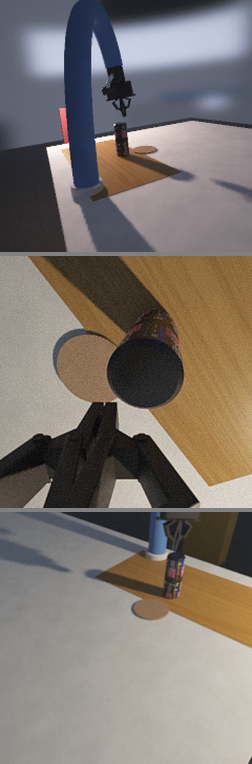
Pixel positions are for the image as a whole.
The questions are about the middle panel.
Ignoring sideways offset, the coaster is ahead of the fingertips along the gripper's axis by 6.5 in.
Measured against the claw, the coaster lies left.
